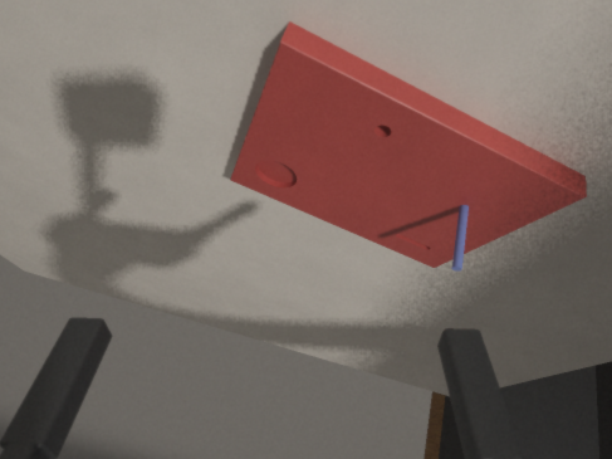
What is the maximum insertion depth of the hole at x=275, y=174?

0.4 centimeters

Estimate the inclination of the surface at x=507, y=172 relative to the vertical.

90°

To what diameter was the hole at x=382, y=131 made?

0.8 centimeters

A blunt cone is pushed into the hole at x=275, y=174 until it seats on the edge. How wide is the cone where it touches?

2.5 centimeters

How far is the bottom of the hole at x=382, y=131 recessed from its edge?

0.5 centimeters

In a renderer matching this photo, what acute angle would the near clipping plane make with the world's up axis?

27°

